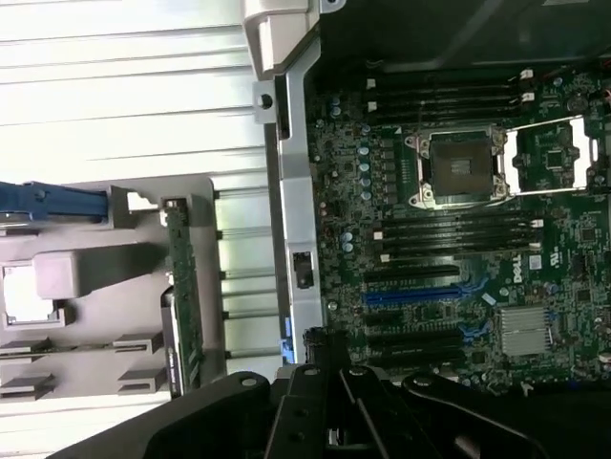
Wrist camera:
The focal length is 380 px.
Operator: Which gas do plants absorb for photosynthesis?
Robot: Carbon dioxide
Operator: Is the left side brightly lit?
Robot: Yes, the pale ridged surface on the left is very bright and washed out in places.
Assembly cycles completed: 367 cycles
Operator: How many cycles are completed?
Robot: 367 cycles
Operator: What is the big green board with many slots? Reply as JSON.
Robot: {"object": "motherboard"}
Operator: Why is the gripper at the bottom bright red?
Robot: The gripper at the bottom isn't red; it's black.
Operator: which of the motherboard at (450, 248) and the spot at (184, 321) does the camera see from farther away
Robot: The motherboard, by depth.
